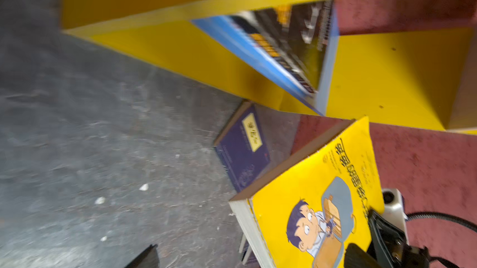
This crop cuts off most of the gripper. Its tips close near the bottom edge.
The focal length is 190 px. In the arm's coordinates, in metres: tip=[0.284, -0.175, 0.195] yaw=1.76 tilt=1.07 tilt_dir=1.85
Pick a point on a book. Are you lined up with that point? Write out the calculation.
Book: at (240, 145)
Where the gripper would land, going straight down: (75, 168)
Error right in the image ≈ 0.266 m
Error up in the image ≈ -0.066 m (measured parallel to the ground, though from here the point appears above the landing spot)
Image right, in the arm's axes = (cos(yaw), sin(yaw)) = (cos(1.76), sin(1.76)) = (-0.188, 0.982)
Image up, in the arm's axes = (-sin(yaw), cos(yaw)) = (-0.982, -0.188)
Move = error right * image right + error up * image up = 0.266 * (-0.188, 0.982) + (-0.066) * (-0.982, -0.188) = (0.015, 0.274) m
Target = tip + move = (0.284, -0.175) + (0.015, 0.274) = (0.299, 0.099) m
Distance to move = sqrt(0.015^2 + 0.274^2) = 0.274 m
Lined up (within 0.02 m)? 0.274 >= 0.02, so no
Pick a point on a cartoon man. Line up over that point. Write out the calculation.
Cartoon man: at (308, 228)
Where the gripper would land, going straight down: (75, 168)
Error right in the image ≈ 0.087 m
Error up in the image ≈ -0.050 m
Image right, in the arm's axes = (cos(yaw), sin(yaw)) = (cos(1.76), sin(1.76)) = (-0.188, 0.982)
Image up, in the arm's axes = (-sin(yaw), cos(yaw)) = (-0.982, -0.188)
Move = error right * image right + error up * image up = 0.087 * (-0.188, 0.982) + (-0.050) * (-0.982, -0.188) = (0.033, 0.095) m
Target = tip + move = (0.284, -0.175) + (0.033, 0.095) = (0.317, -0.080) m
Distance to move = sqrt(0.033^2 + 0.095^2) = 0.101 m
Lined up before the move (within 0.02 m)? 0.101 >= 0.02, so no
